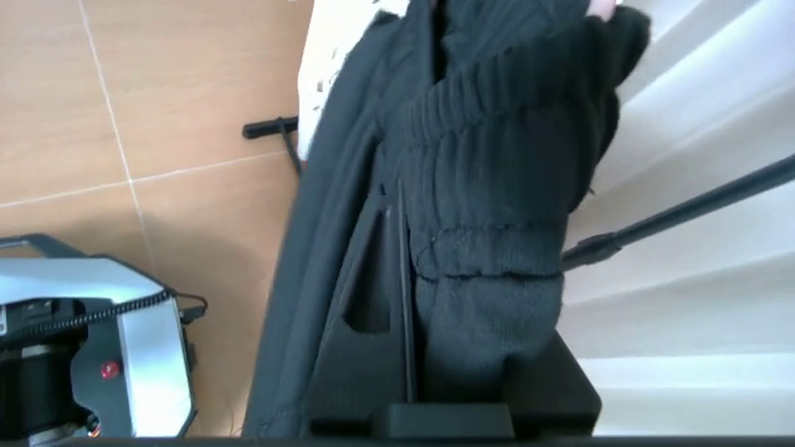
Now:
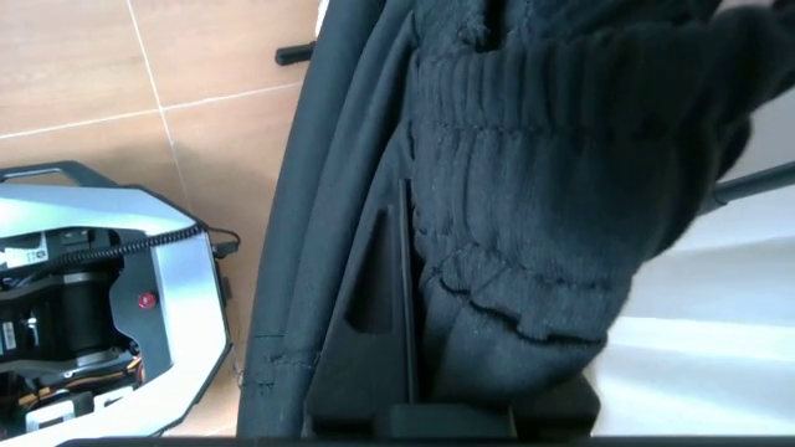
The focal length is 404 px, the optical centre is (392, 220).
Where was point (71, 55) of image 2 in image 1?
[43, 133]
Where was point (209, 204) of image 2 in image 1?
[176, 271]
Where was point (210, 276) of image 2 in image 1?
[177, 342]
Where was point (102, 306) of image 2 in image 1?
[61, 379]
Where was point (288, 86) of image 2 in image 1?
[257, 157]
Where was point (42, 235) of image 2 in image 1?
[3, 308]
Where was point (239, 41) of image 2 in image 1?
[208, 118]
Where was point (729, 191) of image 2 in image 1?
[625, 238]
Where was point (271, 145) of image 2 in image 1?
[238, 213]
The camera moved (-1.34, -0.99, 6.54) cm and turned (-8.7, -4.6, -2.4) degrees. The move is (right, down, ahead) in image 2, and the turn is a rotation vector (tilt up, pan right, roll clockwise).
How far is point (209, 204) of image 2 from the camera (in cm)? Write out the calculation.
Match in image 1: (176, 271)
Lens distortion: small
With the camera's turn undone = (176, 271) rotated by (8.7, 4.6, 2.4) degrees = (217, 201)
Parallax in x = 217 - 209 = 8 px, too small to triangulate
Depth ~ 103.2 cm
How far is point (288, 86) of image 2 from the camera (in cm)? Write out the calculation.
Match in image 1: (257, 157)
Lens distortion: small
With the camera's turn undone = (257, 157) rotated by (8.7, 4.6, 2.4) degrees = (292, 89)
Parallax in x = 292 - 288 = 4 px, too small to triangulate
Depth ~ 116.6 cm
